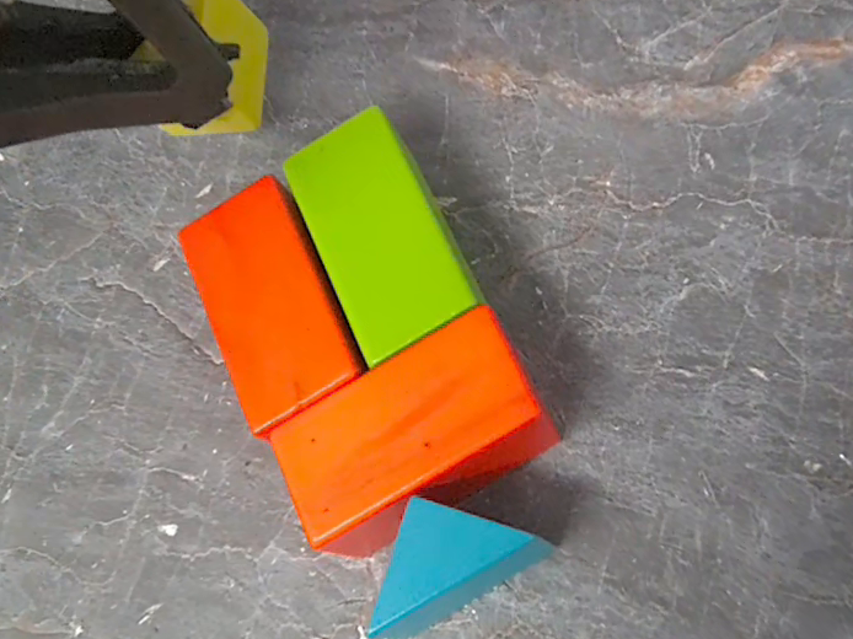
- To grasp one of the red blocks, what opening width is needed? Answer in centimeters.
- 3.1 cm, roughly.
- I'm curious how wide the green block is. Answer in centimeters.
- About 3.1 cm across.
